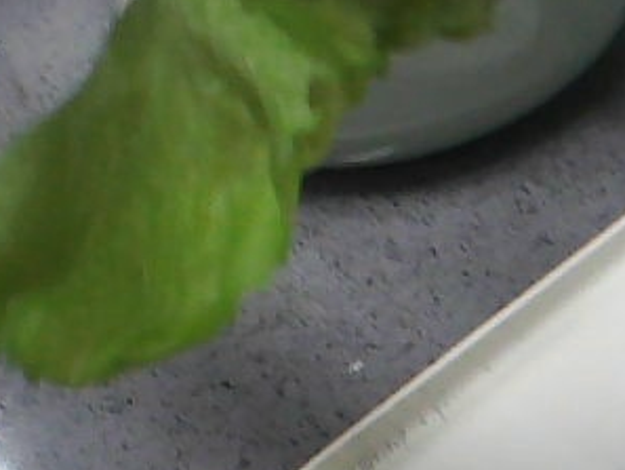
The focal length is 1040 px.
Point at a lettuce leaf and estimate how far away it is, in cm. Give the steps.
Pixel: (110, 241)
Opposite edges: (97, 68), (291, 235)
Apparent size = √((291 - 97)² + (235 - 68)²) = 256 px
Real size ≈ 3.9 cm
Depth = focal length · real size / apparent size = 1040 · 3.9 / 256 = 15.8 cm
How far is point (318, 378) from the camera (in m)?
0.405
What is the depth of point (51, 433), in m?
0.418
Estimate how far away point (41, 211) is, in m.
0.167
